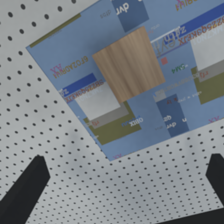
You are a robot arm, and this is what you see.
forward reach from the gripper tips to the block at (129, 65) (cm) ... 0.5
